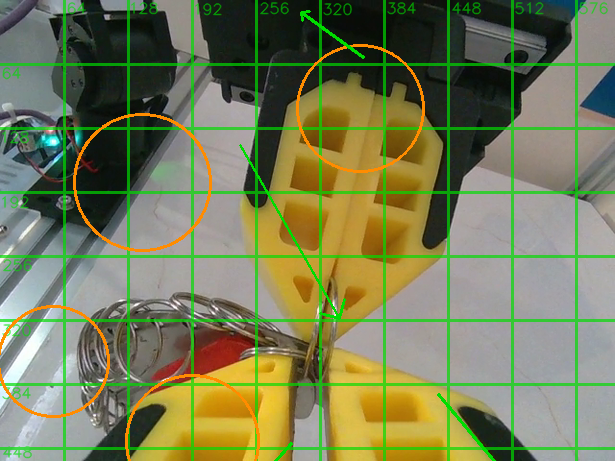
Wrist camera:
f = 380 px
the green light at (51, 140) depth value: 35.9 cm
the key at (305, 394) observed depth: 8.9 cm
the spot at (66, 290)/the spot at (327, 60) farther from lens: The spot at (66, 290)
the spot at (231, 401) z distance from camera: 7.2 cm
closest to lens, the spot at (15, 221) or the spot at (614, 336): The spot at (15, 221)
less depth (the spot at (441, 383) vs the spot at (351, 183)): The spot at (351, 183)
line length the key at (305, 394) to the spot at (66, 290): 26.3 cm
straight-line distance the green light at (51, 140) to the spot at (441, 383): 42.1 cm
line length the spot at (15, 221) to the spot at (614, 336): 62.3 cm
